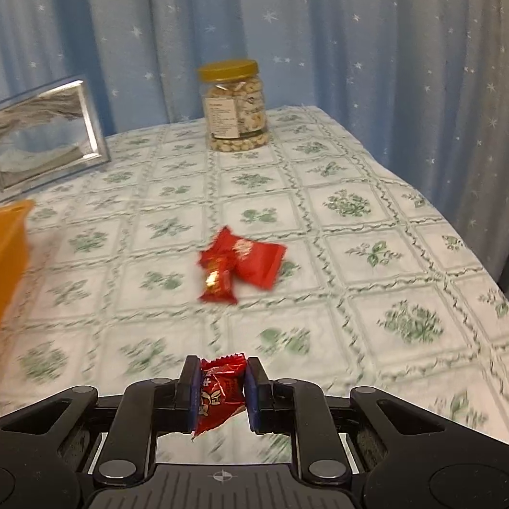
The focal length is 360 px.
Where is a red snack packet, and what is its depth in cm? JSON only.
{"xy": [221, 401], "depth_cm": 12.5}
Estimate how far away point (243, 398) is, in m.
0.125
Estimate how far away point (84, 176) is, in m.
0.552
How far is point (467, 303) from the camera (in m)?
0.247
